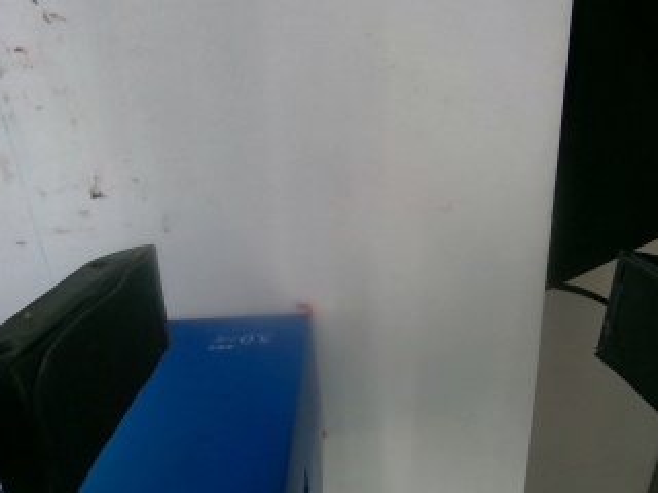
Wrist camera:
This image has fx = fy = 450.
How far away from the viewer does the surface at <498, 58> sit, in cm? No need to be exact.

23

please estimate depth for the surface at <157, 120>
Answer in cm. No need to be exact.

24

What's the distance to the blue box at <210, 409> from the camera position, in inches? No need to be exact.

8

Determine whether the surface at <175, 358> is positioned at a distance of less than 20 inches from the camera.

Yes.

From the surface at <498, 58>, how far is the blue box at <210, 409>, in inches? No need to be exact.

9

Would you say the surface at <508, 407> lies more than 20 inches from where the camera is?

No.

